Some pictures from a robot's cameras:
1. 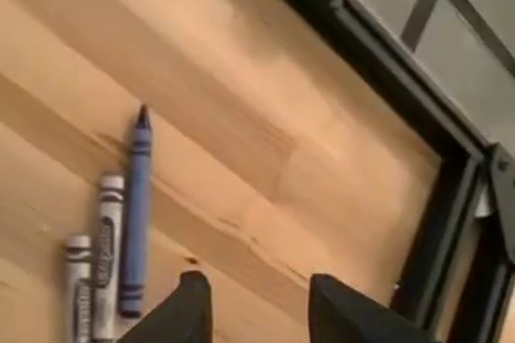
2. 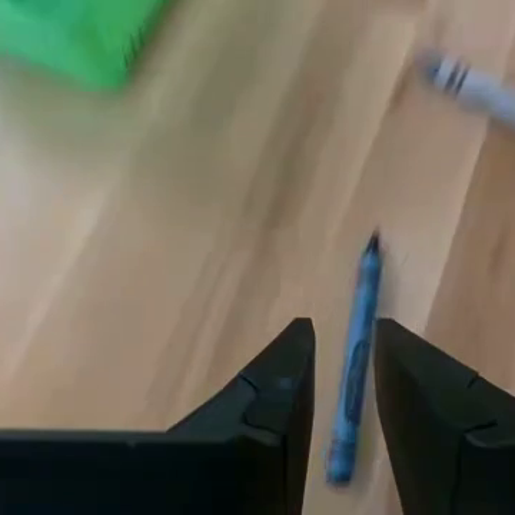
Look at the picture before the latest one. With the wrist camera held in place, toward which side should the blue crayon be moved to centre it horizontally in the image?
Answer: right
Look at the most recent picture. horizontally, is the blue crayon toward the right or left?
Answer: right
